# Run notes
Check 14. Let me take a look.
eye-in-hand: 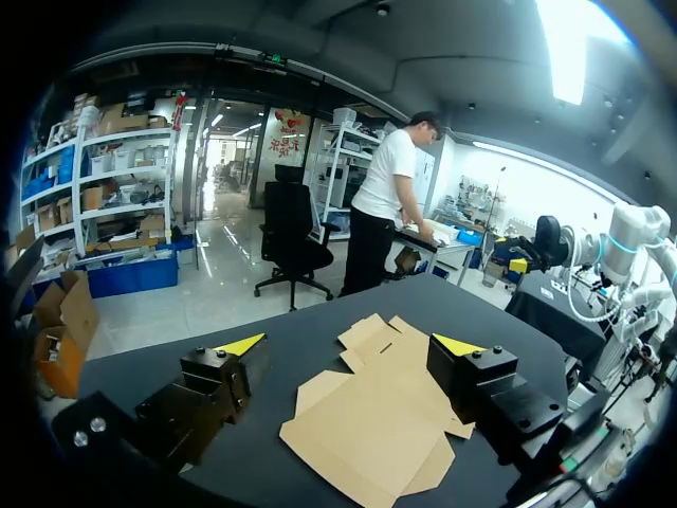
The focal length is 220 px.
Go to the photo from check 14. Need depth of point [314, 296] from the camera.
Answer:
I'd say 76.1 inches.
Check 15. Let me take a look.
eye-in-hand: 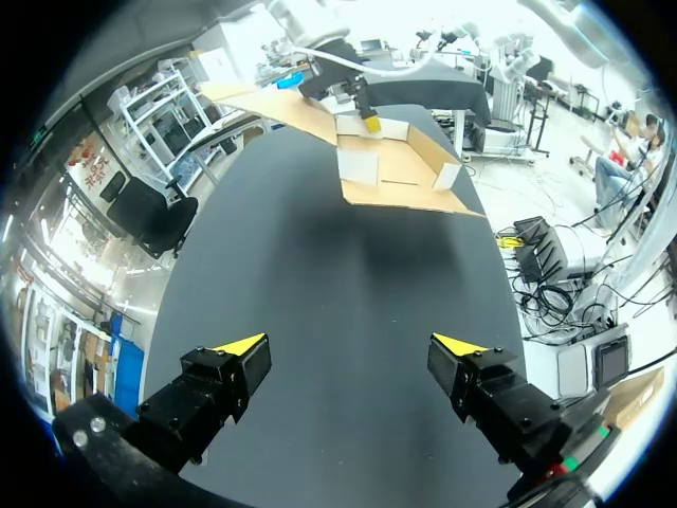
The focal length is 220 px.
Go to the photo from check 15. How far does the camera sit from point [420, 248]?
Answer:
It's roughly 12.6 inches from the lens.
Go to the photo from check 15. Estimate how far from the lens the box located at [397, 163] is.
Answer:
It's roughly 11.6 inches from the lens.
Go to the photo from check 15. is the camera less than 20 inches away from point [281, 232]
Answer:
Yes
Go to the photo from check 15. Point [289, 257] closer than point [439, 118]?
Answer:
Yes
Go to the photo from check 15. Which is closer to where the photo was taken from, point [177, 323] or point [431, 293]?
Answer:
That's point [431, 293].
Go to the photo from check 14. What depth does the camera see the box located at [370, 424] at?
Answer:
It's 10.7 inches away.
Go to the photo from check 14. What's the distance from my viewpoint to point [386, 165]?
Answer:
The camera is 46.6 inches from point [386, 165].
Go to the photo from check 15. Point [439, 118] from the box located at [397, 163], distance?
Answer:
Looks like 70.5 inches.
